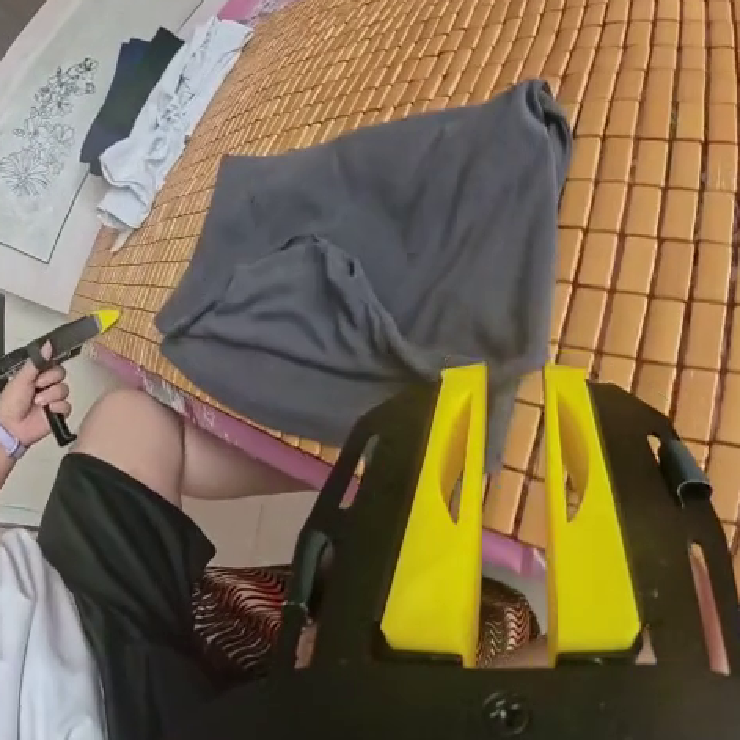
Of pixel (588,161) and pixel (643,550), the one with the larger depth is pixel (588,161).
Of pixel (302,428) and pixel (652,236), the lower depth value goes to pixel (652,236).
Of pixel (407,165) and pixel (142,200), the more distant from the viewpoint is pixel (142,200).
